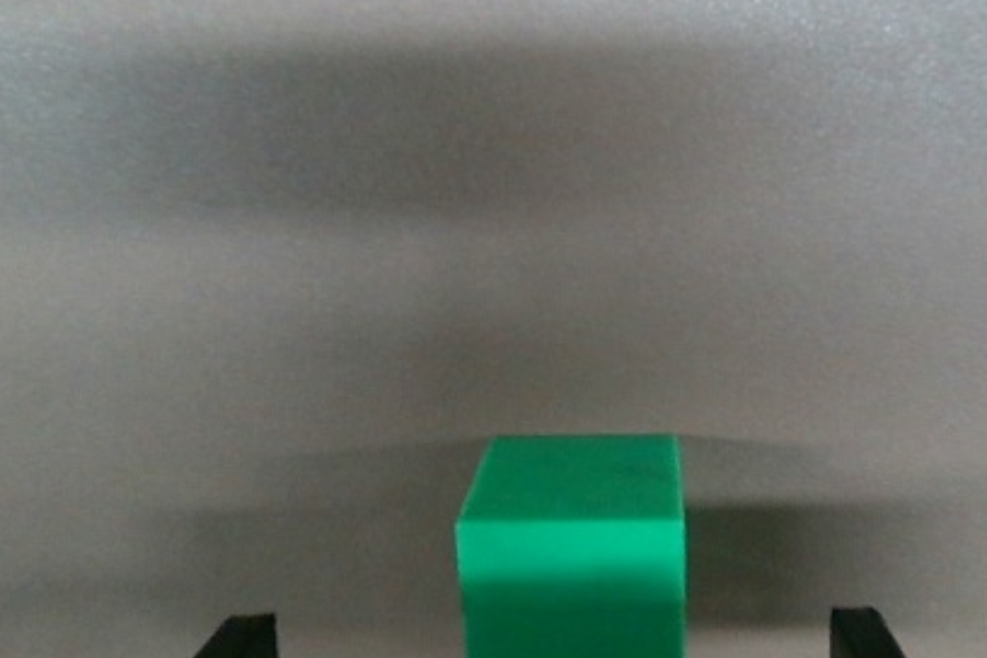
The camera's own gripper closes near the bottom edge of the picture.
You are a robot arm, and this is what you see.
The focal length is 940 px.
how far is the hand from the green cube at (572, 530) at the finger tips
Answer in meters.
0.033
